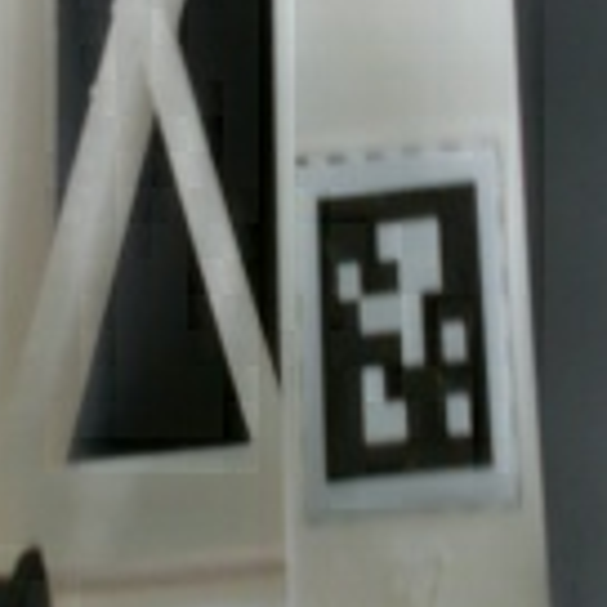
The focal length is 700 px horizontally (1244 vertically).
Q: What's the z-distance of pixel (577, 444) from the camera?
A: 0.177 m
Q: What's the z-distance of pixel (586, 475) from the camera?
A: 0.179 m
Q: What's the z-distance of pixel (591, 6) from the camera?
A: 0.152 m
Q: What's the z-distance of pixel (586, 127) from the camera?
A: 0.158 m
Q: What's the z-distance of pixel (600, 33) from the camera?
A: 0.153 m
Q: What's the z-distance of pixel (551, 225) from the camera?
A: 0.164 m
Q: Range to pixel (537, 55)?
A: 0.154 m
